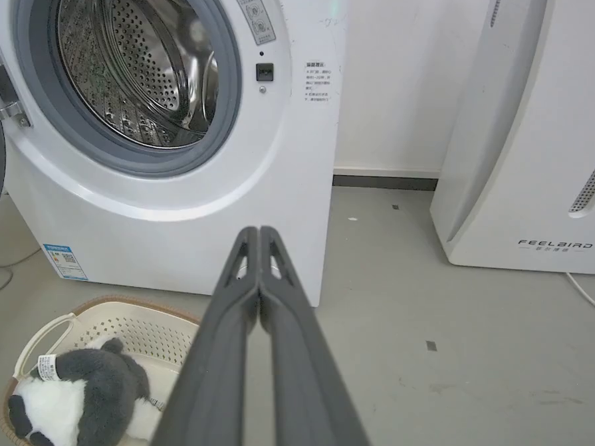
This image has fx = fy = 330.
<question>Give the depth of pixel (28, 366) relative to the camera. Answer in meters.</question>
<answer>Roughly 0.426m from the viewpoint.</answer>
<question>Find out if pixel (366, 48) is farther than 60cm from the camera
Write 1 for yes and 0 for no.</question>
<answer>1</answer>
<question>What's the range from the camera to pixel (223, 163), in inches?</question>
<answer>Estimated at 19.8in.</answer>
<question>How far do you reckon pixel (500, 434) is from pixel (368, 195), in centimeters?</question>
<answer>67.2cm</answer>
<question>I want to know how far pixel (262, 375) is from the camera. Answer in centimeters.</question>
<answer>About 58.3cm from the camera.</answer>
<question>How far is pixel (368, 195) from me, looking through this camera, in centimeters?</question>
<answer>Roughly 106.3cm from the viewpoint.</answer>
